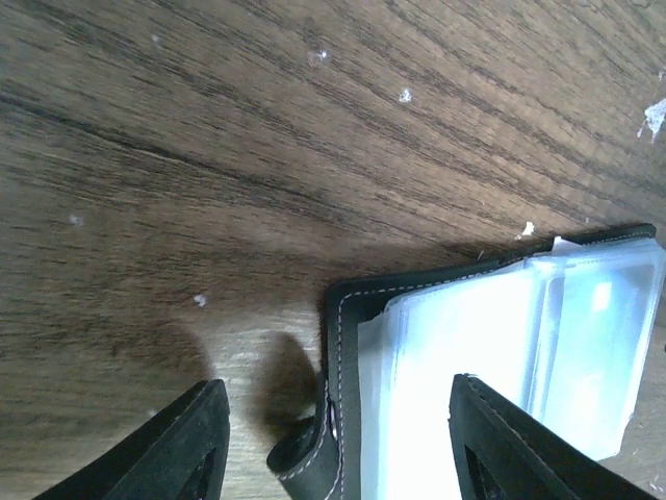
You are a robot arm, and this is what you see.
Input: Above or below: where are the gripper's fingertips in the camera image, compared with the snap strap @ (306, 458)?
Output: above
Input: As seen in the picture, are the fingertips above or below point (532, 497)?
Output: above
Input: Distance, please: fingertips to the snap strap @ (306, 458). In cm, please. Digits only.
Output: 2
